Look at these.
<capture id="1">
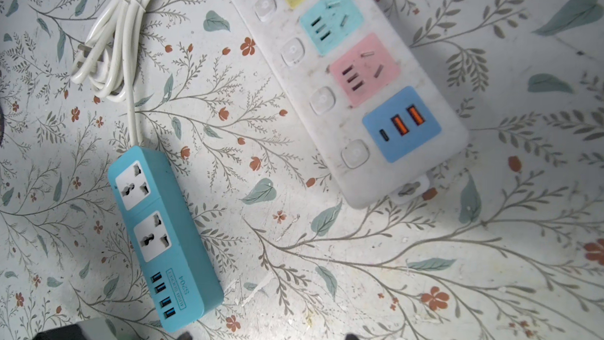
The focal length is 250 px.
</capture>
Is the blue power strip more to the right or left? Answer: Left
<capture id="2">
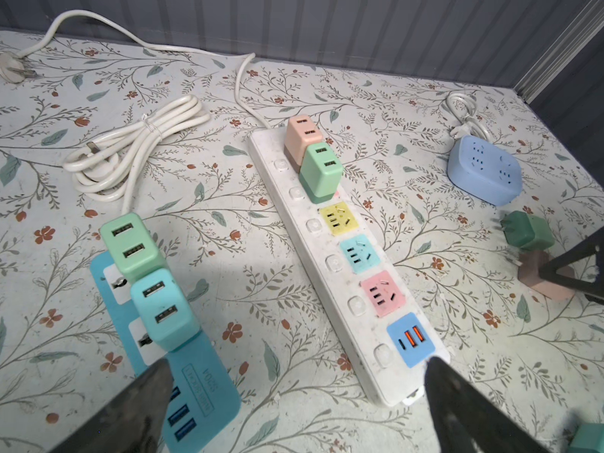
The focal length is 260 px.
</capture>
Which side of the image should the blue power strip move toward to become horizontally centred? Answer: Right
